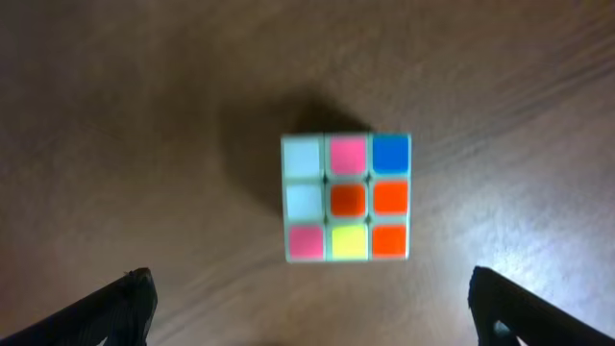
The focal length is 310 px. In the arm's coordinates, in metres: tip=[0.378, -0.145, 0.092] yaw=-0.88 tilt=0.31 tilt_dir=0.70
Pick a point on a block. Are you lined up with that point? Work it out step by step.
Block: pixel (349, 234)
Spot straight below the gripper: (305, 237)
Offset right in the picture ~ 0.019 m
Offset up in the picture ~ 0.001 m
Picture right, in the arm's axes = (cos(yaw), sin(yaw)) = (cos(-0.88), sin(-0.88)) = (0.637, -0.771)
Picture up, in the arm's axes = (-sin(yaw), cos(yaw)) = (0.771, 0.637)
Move = offset right * picture right + offset up * picture up = 0.019 * (0.637, -0.771) + 0.001 * (0.771, 0.637) = (0.013, -0.014) m
New position = tip + move = (0.378, -0.145) + (0.013, -0.014) = (0.391, -0.159) m
Length of the move = sqrt(0.013**2 + (-0.014)**2) = 0.019 m
Lined up (within 0.02 m)? 0.019 < 0.02, so yes
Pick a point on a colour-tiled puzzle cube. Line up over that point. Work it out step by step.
Colour-tiled puzzle cube: pixel (347, 179)
Spot straight below the gripper: (305, 237)
Offset right in the picture ~ 0.018 m
Offset up in the picture ~ 0.027 m
Picture right, in the arm's axes = (cos(yaw), sin(yaw)) = (cos(-0.88), sin(-0.88)) = (0.637, -0.771)
Picture up, in the arm's axes = (-sin(yaw), cos(yaw)) = (0.771, 0.637)
Move = offset right * picture right + offset up * picture up = 0.018 * (0.637, -0.771) + 0.027 * (0.771, 0.637) = (0.032, 0.003) m
New position = tip + move = (0.378, -0.145) + (0.032, 0.003) = (0.410, -0.142) m
Length of the move = sqrt(0.032**2 + 0.003**2) = 0.032 m
Lined up before the move (within 0.02 m)? 0.032 >= 0.02, so no
